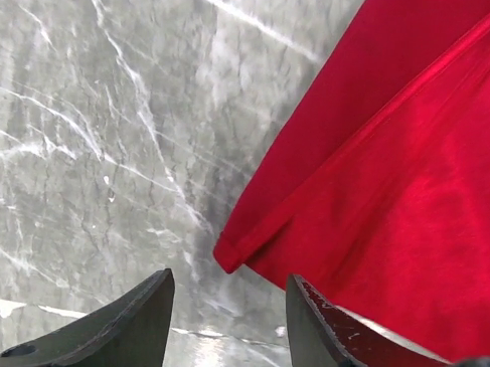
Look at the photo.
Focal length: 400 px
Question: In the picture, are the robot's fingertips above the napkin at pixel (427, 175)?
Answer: No.

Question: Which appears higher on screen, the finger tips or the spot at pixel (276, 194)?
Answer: The spot at pixel (276, 194).

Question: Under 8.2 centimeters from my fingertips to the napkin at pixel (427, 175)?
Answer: No.

